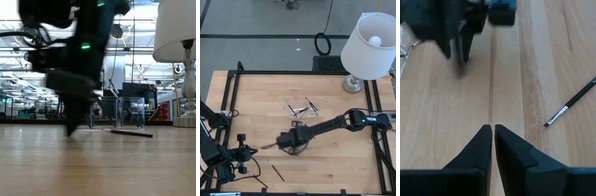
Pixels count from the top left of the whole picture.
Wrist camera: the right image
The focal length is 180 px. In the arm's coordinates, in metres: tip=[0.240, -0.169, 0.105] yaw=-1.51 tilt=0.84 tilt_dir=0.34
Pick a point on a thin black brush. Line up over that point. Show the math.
Thin black brush: pixel (586, 89)
Going straight down, the gripper lands at: (510, 156)
Error right in the picture ≈ 0.098 m
Error up in the picture ≈ 0.073 m
Picture right, in the arm's axes = (cos(yaw), sin(yaw)) = (cos(-1.51), sin(-1.51)) = (0.061, -0.998)
Picture up, in the arm's axes = (-sin(yaw), cos(yaw)) = (0.998, 0.061)
Move = error right × picture right + error up × picture up = 0.098 × (0.061, -0.998) + 0.073 × (0.998, 0.061) = (0.079, -0.093) m
Goal = tip + move = (0.240, -0.169) + (0.079, -0.093) = (0.319, -0.262) m
Distance to move = √(0.079² + (-0.093)²) = 0.122 m
Lined up before moving (within 0.02 m)? 0.122 ≥ 0.02, so no
